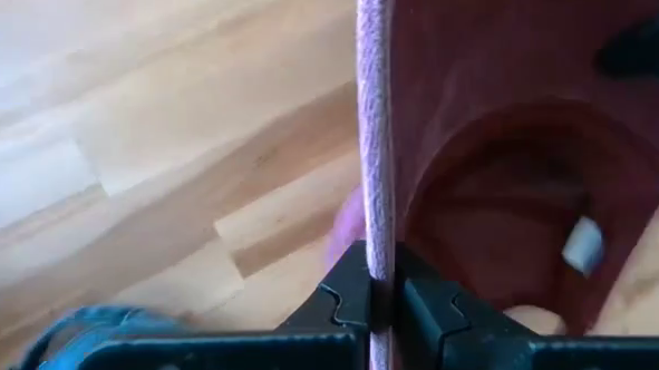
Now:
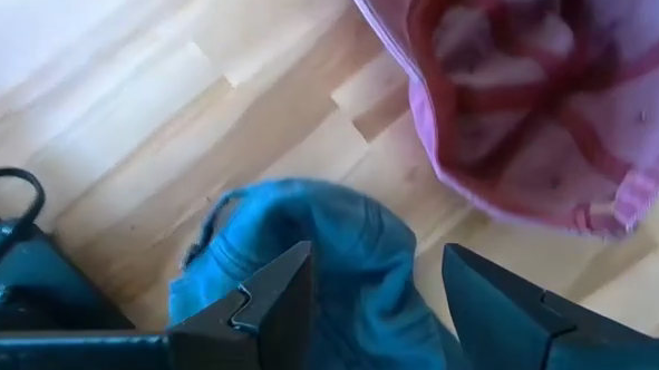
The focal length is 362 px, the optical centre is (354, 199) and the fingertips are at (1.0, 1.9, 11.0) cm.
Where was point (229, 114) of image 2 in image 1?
[96, 224]
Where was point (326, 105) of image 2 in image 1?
[205, 234]
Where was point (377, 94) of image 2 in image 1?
[264, 231]
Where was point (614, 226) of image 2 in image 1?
out of view
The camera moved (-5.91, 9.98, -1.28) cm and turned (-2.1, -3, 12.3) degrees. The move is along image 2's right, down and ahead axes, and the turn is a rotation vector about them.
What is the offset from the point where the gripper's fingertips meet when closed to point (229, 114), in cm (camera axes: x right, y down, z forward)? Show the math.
Match in image 1: (96, 224)
Lens distortion: small
Corrected for the turn = (96, 224) rotated by (2.1, 3, -12.3) degrees = (134, 260)
Parallax in y = 260 - 114 = 146 px
Pixels from centre = 260 - 199 = 61 px
Depth = (focal length * move down - pixels from centre * move ahead) / parallax = (362 * 9.98 - 61 * (-1.28)) / 146 = (3612.76 - (-78.08)) / 146 = 3690.84 / 146 = 25.3 cm
Right of the camera = (x - centre x) * depth / focal length = (229 - 354) * 25.3 / 362 = -8.7 cm
Down from the camera = (y - centre y) * depth / focal length = (114 - 199) * 25.3 / 362 = -5.9 cm
From the fingertips = (right, down, depth) - fingertips = (-8.7, -5.9, 25.3) - (1.0, 1.9, 11.0) = (-9.7, -7.8, 14.3) cm
Between the fingers? no
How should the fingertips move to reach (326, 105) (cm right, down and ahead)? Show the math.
Match in image 1: (205, 234)
Lens distortion: small
Corrected for the turn = (205, 234) rotated by (2.1, 3, -12.3) degrees = (236, 248)
Parallax in y = 248 - 105 = 143 px
Pixels from centre = 248 - 199 = 49 px
Depth = (focal length * move down - pixels from centre * move ahead) / parallax = (362 * 9.98 - 49 * (-1.28)) / 143 = (3612.76 - (-62.72)) / 143 = 3675.48 / 143 = 25.7 cm
Right of the camera = (x - centre x) * depth / focal length = (326 - 354) * 25.7 / 362 = -2.0 cm
Down from the camera = (y - centre y) * depth / focal length = (105 - 199) * 25.7 / 362 = -6.7 cm
From the fingertips = (right, down, depth) - fingertips = (-2.0, -6.7, 25.7) - (1.0, 1.9, 11.0) = (-3.0, -8.6, 14.7) cm
Between the fingers? no
